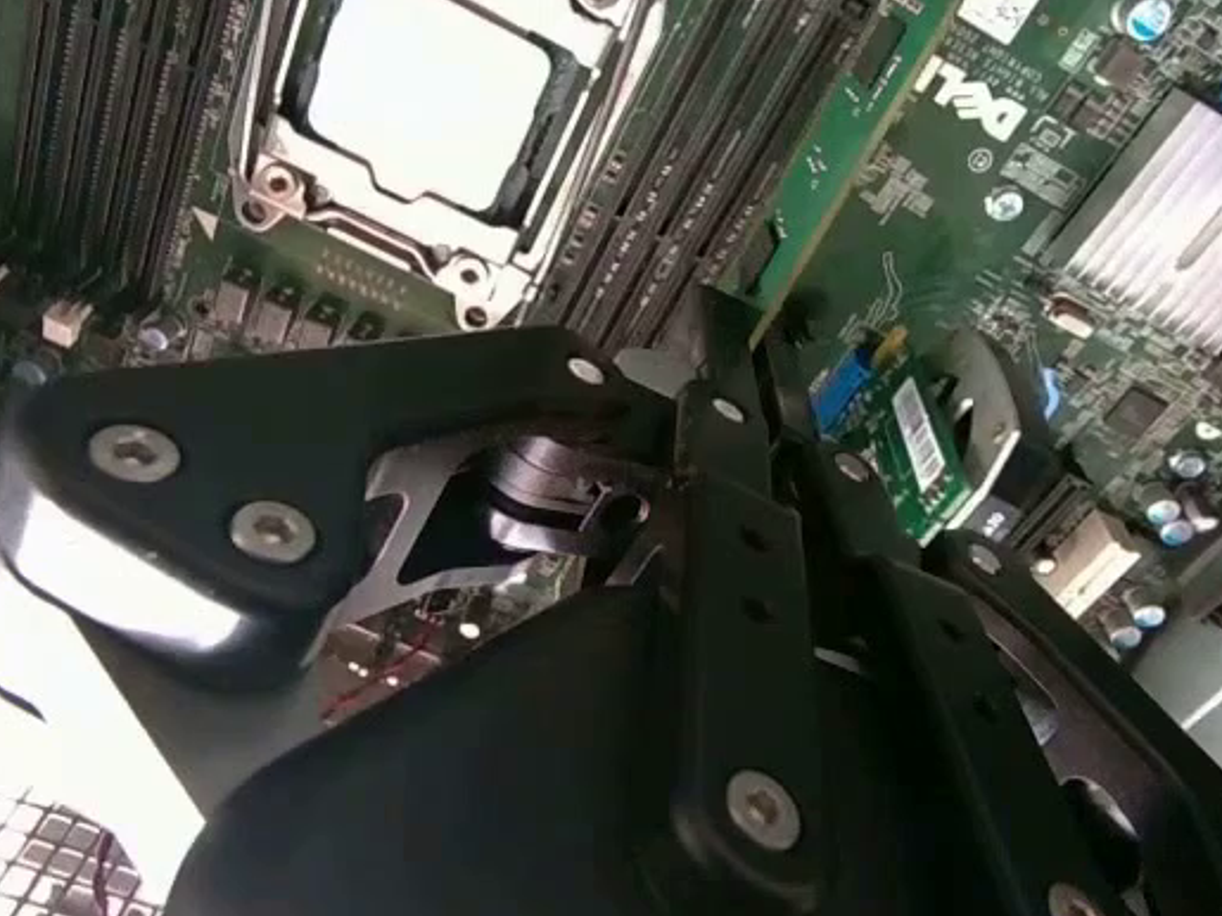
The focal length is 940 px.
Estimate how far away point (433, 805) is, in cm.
6.3
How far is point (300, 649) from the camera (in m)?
0.07
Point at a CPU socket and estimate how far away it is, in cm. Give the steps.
Position in the image: (456, 43)
Edges: (255, 31), (611, 134)
Apparent size = √((611 - 255)² + (134 - 31)²) = 371 px
True size ≈ 7.6 cm
Depth = focal length × true size / apparent size = 940 × 7.6 / 371 = 19.3 cm
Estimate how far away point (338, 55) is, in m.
0.19
